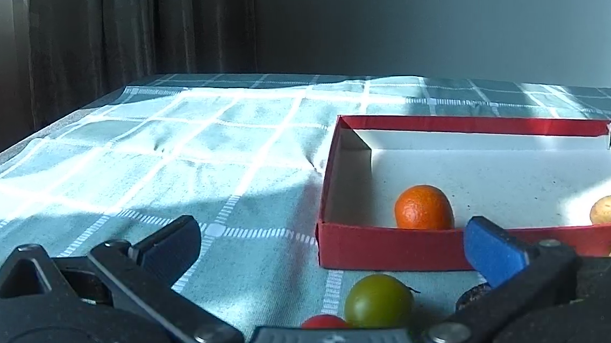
If you cut the photo in half but wanted to keep the orange at x=424, y=207, which half would you keep, right or left? Right
To retreat from the small yellow-brown fruit at x=608, y=210, should a gripper at the image's centre head left or right in the picture? Left
A horizontal scan of the image sees the small yellow-brown fruit at x=608, y=210 before the orange at x=424, y=207. At which edge, right or left, does the scan finish? Left
Would the small yellow-brown fruit at x=608, y=210 have a smaller row number than the green tomato at x=378, y=300 in an image array where row 0 is the top? Yes
If pixels are streamed from the bottom row upward, does the green tomato at x=378, y=300 arrive after the small yellow-brown fruit at x=608, y=210? No
Which side of centre would the red-rimmed box at x=398, y=243 appear on in a copy of this photo wrongly mirrored left-to-right twice, left or right? Right
